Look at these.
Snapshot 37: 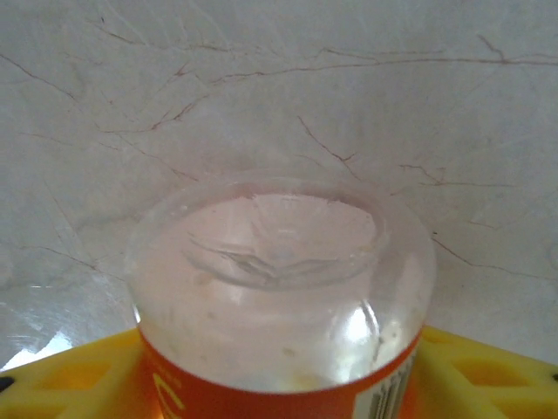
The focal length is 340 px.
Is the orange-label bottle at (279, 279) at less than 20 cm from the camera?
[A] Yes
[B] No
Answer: [A] Yes
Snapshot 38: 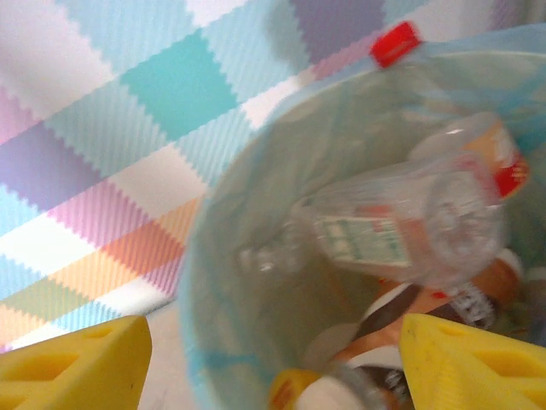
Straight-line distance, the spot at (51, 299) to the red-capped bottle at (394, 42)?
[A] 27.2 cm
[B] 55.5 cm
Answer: [B] 55.5 cm
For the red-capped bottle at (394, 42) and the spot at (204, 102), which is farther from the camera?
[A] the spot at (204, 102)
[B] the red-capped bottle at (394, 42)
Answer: [A] the spot at (204, 102)
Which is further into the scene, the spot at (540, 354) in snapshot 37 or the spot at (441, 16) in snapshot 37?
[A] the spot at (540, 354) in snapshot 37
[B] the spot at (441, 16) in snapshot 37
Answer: [A] the spot at (540, 354) in snapshot 37
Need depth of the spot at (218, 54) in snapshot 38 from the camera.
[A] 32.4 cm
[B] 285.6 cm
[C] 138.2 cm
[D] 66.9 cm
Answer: [A] 32.4 cm
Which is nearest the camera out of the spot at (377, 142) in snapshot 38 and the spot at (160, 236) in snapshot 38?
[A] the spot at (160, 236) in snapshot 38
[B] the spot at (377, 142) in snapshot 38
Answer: [B] the spot at (377, 142) in snapshot 38
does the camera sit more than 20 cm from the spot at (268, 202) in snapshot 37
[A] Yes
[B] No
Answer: [B] No
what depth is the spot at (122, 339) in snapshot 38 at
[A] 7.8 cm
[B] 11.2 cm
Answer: [A] 7.8 cm
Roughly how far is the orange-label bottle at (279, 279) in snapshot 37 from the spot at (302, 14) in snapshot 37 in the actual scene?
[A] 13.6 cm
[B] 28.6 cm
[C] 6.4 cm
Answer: [C] 6.4 cm
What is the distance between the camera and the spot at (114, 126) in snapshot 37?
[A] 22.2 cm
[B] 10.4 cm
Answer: [B] 10.4 cm
